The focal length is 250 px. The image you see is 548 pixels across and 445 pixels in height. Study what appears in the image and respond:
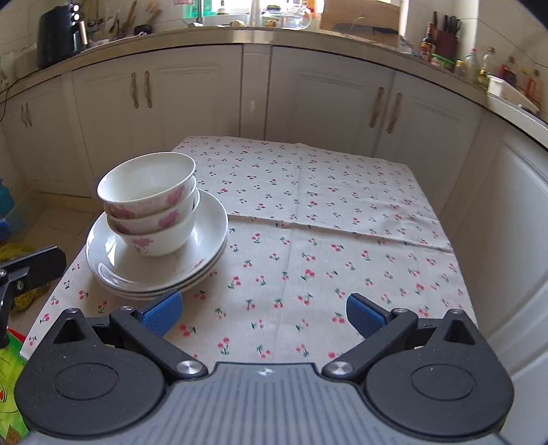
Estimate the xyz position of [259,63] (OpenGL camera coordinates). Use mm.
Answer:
(-20, 514, -638)

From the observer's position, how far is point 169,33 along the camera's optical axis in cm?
54.6

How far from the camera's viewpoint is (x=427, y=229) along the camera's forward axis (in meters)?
0.37

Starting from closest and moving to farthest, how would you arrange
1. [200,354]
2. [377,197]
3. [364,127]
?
[200,354]
[377,197]
[364,127]

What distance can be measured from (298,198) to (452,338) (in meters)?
0.36

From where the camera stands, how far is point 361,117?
2.320 feet

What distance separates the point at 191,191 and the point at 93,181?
112.3 centimetres

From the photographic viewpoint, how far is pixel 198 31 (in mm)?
543

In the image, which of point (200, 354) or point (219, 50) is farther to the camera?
point (219, 50)

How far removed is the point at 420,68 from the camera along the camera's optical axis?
51.4cm

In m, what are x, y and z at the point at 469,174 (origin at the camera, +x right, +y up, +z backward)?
(0.735, 0.218, -0.685)

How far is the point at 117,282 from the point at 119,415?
23.9cm

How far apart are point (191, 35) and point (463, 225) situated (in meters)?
1.09

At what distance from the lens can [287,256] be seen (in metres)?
0.31

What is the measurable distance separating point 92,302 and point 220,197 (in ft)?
0.82

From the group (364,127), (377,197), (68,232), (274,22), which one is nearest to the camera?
(377,197)

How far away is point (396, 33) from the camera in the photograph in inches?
28.85

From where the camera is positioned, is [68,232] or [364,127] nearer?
[364,127]

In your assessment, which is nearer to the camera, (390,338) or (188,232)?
(390,338)

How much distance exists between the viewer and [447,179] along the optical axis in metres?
0.77

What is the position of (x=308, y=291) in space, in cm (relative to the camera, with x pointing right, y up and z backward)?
(4.8, -6.3, -27.8)

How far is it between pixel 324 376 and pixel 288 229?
30.3 centimetres

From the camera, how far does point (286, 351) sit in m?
0.22
